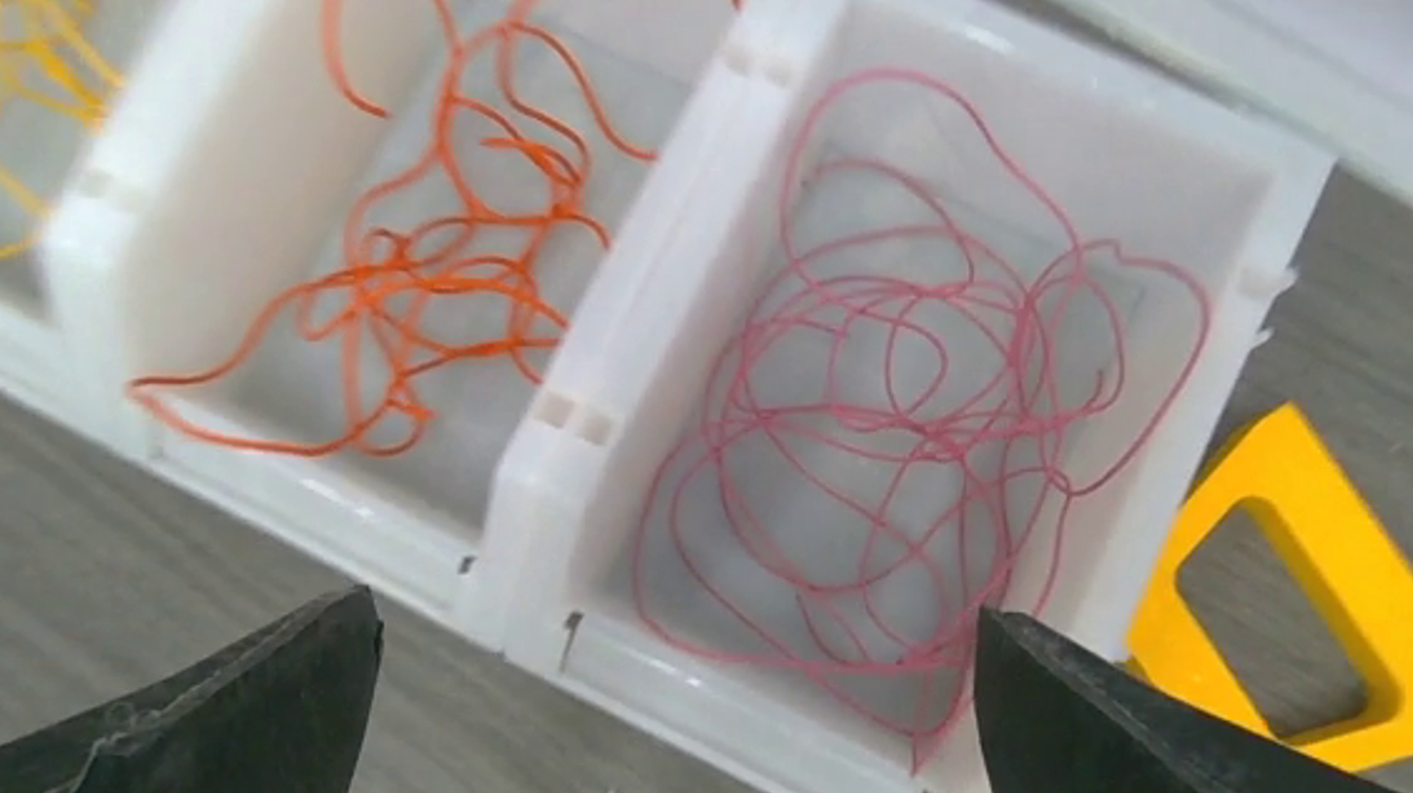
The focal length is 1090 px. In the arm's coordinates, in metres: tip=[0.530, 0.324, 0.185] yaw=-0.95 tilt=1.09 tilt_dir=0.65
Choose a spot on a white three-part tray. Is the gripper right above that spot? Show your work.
White three-part tray: at (530, 445)
Spot straight below the gripper: (705, 670)
Gap right in the picture ~ -0.036 m
Gap up in the picture ~ 0.046 m
Picture right, in the arm's axes = (cos(yaw), sin(yaw)) = (cos(-0.95), sin(-0.95)) = (0.582, -0.813)
Picture up, in the arm's axes = (-sin(yaw), cos(yaw)) = (0.813, 0.582)
Move = gap right * picture right + gap up * picture up = -0.036 * (0.582, -0.813) + 0.046 * (0.813, 0.582) = (0.016, 0.056) m
New position = tip + move = (0.530, 0.324) + (0.016, 0.056) = (0.546, 0.380) m
Distance to move = sqrt(0.016**2 + 0.056**2) = 0.058 m
Lined up (within 0.02 m)? 0.058 >= 0.02, so no
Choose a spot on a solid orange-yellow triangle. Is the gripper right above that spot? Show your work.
Solid orange-yellow triangle: at (1328, 601)
Spot straight below the gripper: (705, 670)
Gap right in the picture ~ 0.165 m
Gap up in the picture ~ 0.020 m
Picture right, in the arm's axes = (cos(yaw), sin(yaw)) = (cos(-0.95), sin(-0.95)) = (0.582, -0.813)
Picture up, in the arm's axes = (-sin(yaw), cos(yaw)) = (0.813, 0.582)
Move = gap right * picture right + gap up * picture up = 0.165 * (0.582, -0.813) + 0.020 * (0.813, 0.582) = (0.112, -0.123) m
New position = tip + move = (0.530, 0.324) + (0.112, -0.123) = (0.642, 0.201) m
Distance to move = sqrt(0.112**2 + (-0.123)**2) = 0.166 m
Lined up (within 0.02 m)? 0.166 >= 0.02, so no
